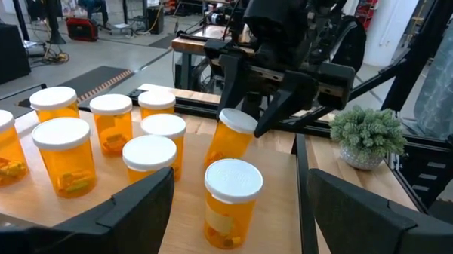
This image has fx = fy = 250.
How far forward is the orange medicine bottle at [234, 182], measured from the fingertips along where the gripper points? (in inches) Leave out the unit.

2.6

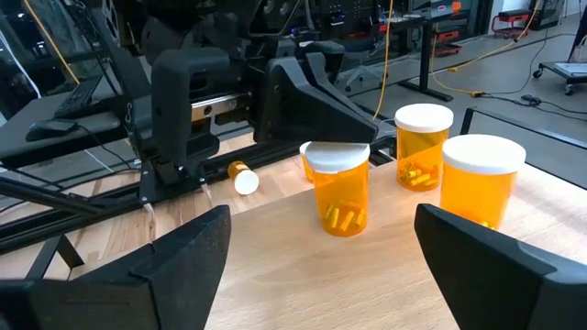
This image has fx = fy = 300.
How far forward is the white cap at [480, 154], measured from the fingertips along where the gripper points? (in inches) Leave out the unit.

3.1

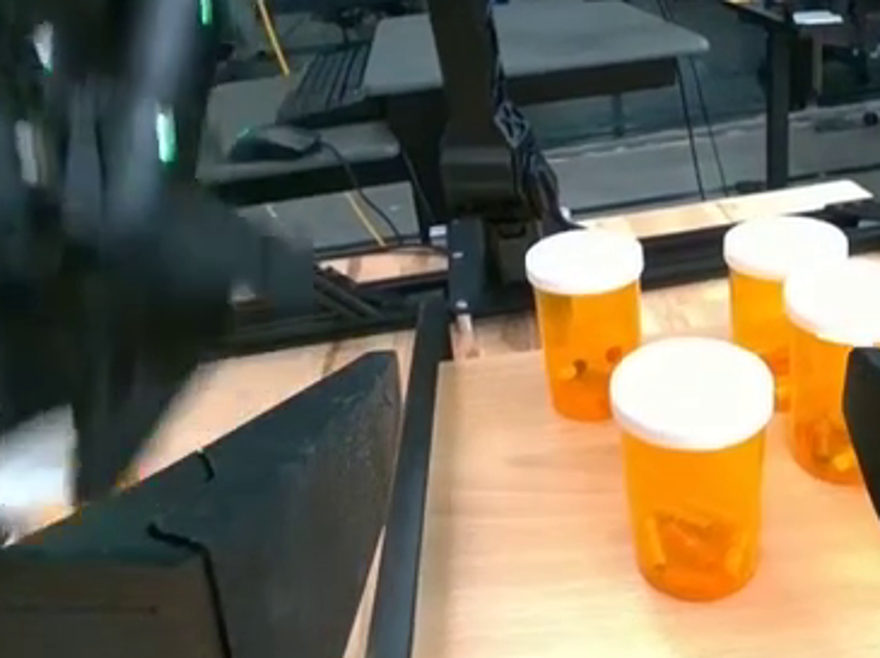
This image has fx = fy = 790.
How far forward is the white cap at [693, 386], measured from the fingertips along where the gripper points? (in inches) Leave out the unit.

3.8

